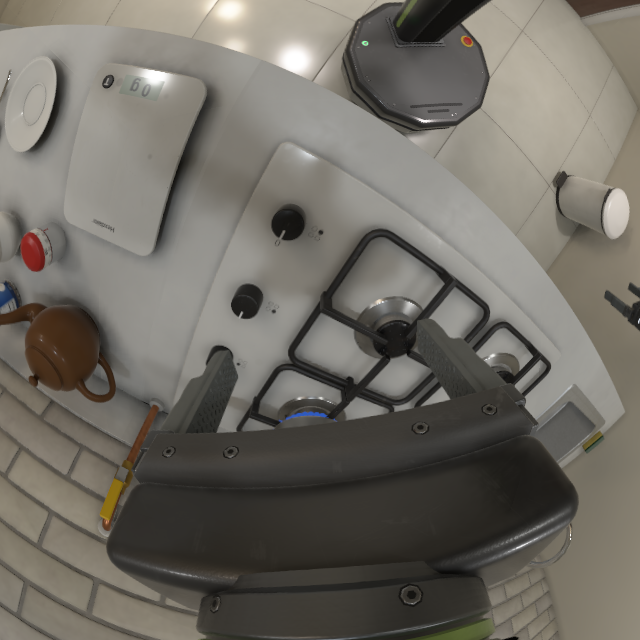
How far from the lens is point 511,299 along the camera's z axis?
347mm

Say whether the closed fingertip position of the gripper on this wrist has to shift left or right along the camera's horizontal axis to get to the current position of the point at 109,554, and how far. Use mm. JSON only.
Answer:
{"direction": "left", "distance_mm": 51}

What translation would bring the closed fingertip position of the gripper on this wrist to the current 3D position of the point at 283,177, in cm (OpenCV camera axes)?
(-4.1, -16.6, 10.3)

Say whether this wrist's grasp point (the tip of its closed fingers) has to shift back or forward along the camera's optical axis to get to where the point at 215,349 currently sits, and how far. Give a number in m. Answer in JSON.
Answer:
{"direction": "forward", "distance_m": 0.209}

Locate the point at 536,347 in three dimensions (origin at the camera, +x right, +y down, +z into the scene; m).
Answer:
(0.377, 0.048, 0.389)

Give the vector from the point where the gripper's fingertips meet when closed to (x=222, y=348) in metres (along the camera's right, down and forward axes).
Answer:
(-0.139, 0.022, 0.213)

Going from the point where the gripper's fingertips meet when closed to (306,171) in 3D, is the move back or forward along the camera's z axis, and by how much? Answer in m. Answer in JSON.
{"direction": "forward", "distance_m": 0.100}

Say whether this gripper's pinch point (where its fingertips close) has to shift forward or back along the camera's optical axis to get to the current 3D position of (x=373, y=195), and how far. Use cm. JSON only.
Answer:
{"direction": "forward", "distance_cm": 11.3}

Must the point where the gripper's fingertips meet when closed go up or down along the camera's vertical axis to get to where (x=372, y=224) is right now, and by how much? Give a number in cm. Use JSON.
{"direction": "up", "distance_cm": 12.2}

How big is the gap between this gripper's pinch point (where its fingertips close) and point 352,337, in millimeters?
215

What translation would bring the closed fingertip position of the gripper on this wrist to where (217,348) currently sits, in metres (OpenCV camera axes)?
(-0.145, 0.022, 0.211)

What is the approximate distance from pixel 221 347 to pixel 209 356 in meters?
0.022

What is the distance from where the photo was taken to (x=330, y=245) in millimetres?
307

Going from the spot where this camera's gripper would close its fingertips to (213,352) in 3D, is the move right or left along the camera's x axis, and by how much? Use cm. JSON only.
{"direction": "left", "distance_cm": 14.9}

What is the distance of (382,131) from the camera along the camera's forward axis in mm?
243

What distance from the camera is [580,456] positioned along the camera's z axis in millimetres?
707

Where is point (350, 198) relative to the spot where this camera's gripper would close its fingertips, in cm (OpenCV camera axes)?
(3.0, -14.6, 11.5)

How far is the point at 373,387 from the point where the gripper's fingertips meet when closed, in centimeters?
28.8
